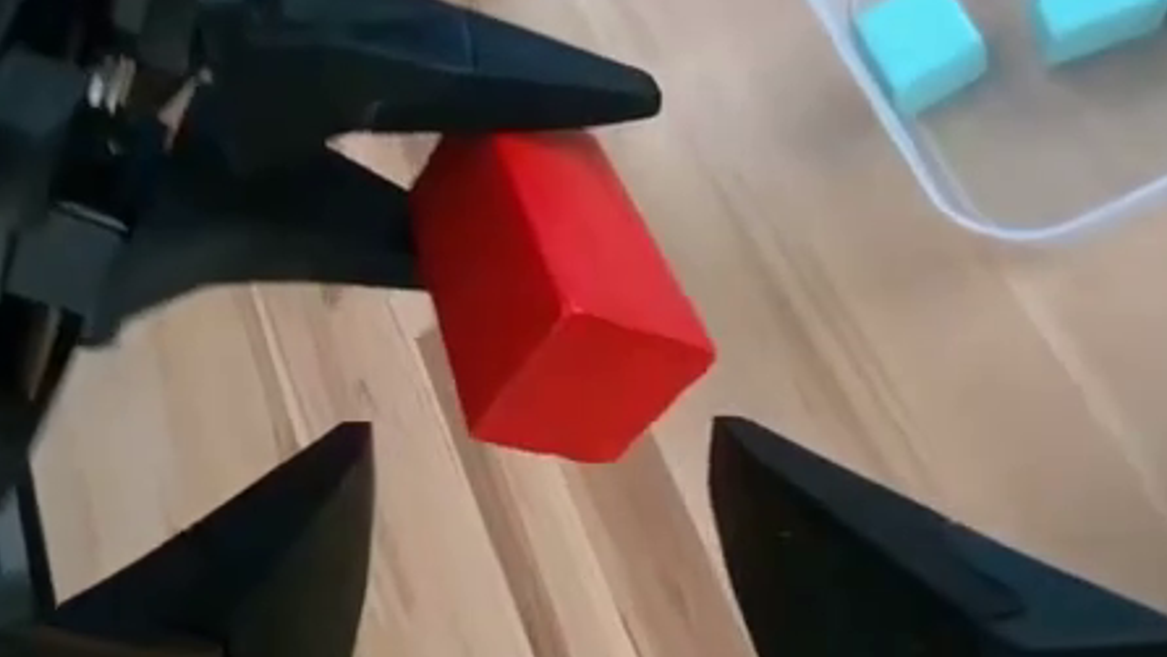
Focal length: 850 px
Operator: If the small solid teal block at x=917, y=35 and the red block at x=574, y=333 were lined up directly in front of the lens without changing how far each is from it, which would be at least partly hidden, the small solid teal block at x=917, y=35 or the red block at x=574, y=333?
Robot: the small solid teal block
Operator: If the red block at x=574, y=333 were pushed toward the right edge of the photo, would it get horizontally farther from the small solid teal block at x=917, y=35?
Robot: no
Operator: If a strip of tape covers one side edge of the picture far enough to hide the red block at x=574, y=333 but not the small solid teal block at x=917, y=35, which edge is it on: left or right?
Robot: left
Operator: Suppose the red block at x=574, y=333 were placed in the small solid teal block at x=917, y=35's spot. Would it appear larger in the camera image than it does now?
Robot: no
